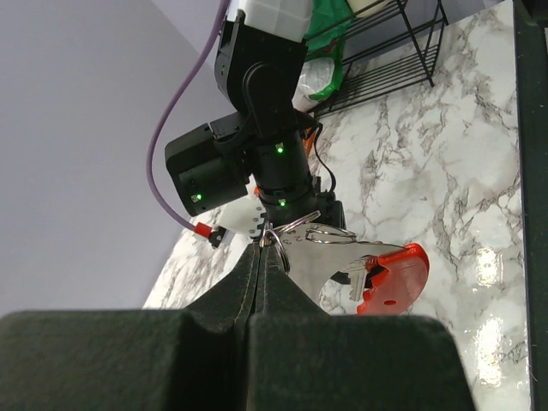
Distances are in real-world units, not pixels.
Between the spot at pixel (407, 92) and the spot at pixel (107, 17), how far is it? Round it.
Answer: 69 cm
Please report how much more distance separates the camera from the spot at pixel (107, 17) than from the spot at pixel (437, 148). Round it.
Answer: 29 cm
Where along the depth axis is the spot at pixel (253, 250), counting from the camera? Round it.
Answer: 14 cm
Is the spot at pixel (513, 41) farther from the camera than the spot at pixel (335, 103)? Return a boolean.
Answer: false
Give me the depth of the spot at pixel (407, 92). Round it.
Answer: 61 cm
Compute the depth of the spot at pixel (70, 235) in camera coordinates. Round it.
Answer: 67 cm
